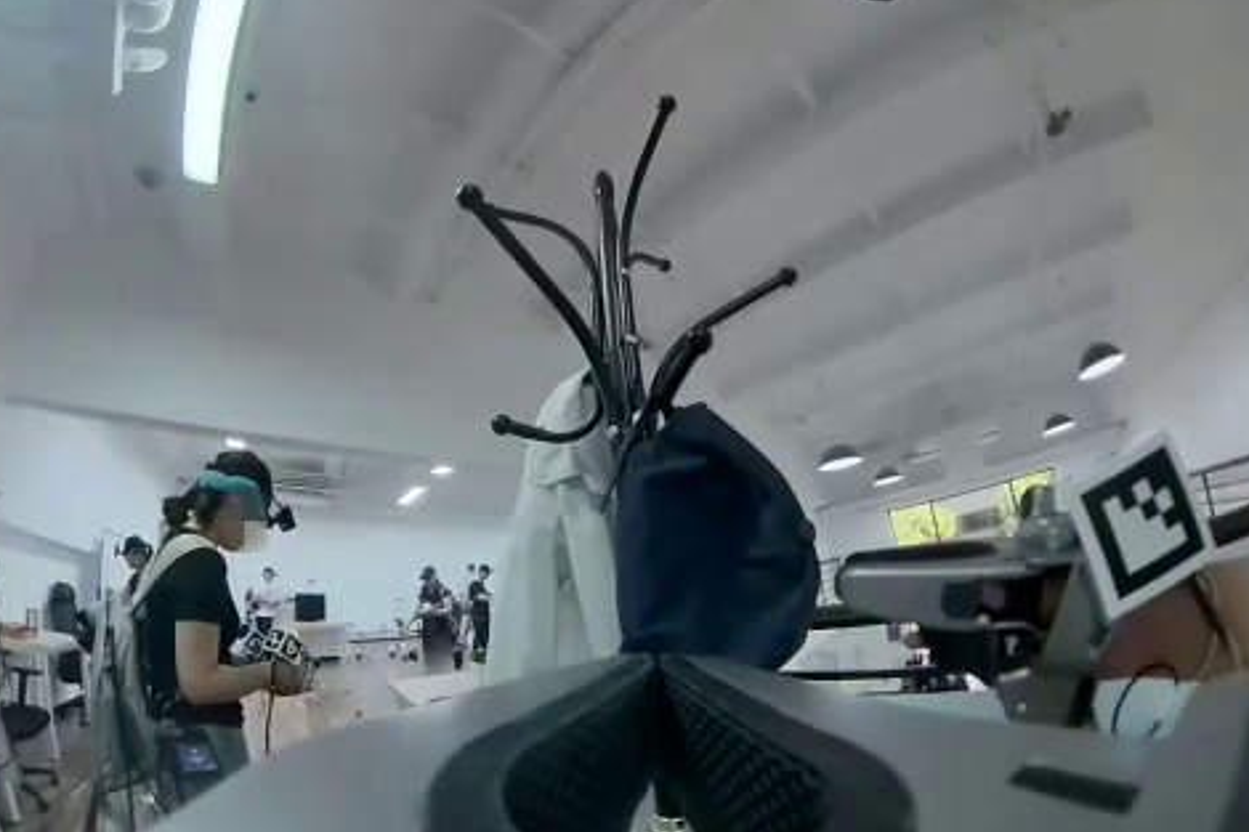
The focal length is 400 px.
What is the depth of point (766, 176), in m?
2.347
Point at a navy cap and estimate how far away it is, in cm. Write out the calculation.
Location: (716, 562)
Edges: (617, 536), (814, 536)
Size in the image = 814 - 617 = 197 px
True size ≈ 13.3 cm
Depth = focal length * true size / size in the image = 400 * 13.3 / 197 = 27.0 cm
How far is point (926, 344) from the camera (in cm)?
423.4
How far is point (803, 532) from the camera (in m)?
0.251
